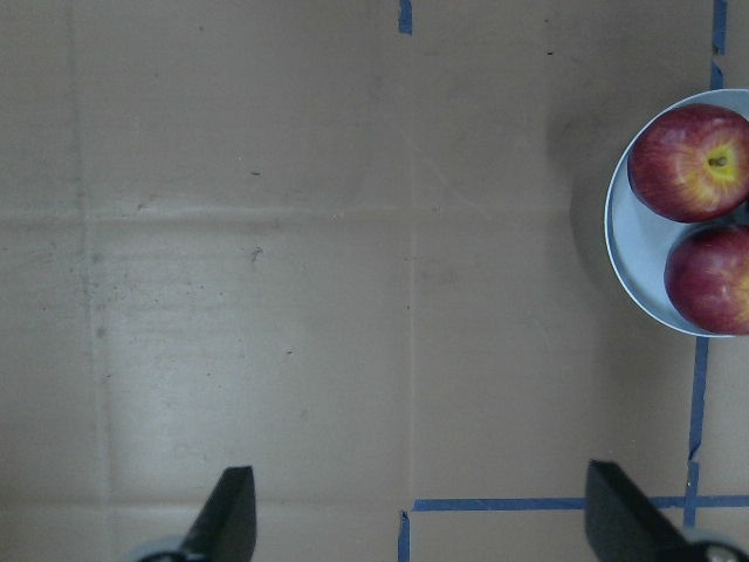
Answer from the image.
Suppose a toy car drives from the dark red apple @ <687, 163> straight to the photo's right side. Does it have to cross the middle of the photo?
no
If the hand sits mid-frame, which side of it, right or left, has more room to spare because of the plate @ <640, 237>?
left
